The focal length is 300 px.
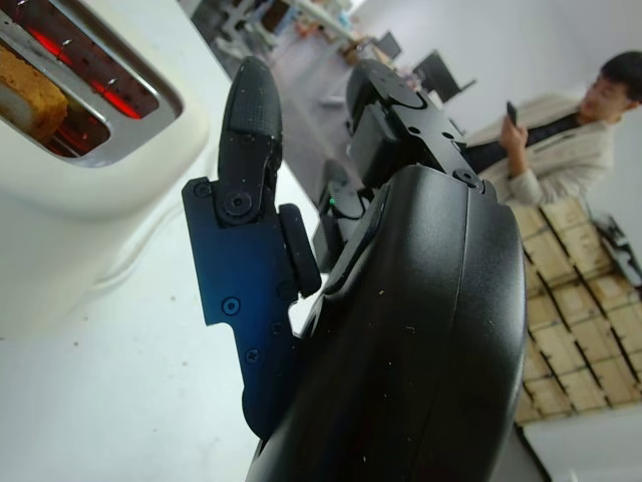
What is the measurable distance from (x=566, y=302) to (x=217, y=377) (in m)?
3.53

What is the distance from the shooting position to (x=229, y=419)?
0.898ft

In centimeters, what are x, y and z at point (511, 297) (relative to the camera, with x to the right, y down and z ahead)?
(4.2, 1.3, 6.3)

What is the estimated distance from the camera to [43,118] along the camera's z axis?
10.9 cm

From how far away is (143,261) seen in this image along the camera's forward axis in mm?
274

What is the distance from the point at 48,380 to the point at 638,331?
12.012ft

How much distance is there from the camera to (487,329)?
59 mm

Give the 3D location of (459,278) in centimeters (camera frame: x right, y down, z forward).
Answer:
(3.0, 0.9, 6.3)

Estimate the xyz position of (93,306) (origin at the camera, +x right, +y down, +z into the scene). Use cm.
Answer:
(-16.8, 5.3, 23.0)

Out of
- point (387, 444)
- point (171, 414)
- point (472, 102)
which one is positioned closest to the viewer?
point (387, 444)

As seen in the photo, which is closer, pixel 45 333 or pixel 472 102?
pixel 45 333

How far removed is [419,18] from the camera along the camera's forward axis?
322.4 cm

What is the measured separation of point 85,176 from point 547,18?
4.22 metres

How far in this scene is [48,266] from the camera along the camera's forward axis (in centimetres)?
14.1

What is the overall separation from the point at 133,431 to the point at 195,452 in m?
0.05

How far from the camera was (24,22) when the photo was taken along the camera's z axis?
0.456 feet

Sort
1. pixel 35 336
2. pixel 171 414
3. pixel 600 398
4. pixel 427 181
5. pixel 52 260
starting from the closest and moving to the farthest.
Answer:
1. pixel 427 181
2. pixel 52 260
3. pixel 35 336
4. pixel 171 414
5. pixel 600 398

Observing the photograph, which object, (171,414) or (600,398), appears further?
(600,398)

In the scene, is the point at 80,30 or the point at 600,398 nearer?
the point at 80,30

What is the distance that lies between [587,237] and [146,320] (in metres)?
3.56

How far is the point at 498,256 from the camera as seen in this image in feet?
0.22

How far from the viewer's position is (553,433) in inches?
110.11

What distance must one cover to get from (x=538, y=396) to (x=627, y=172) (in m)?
2.24
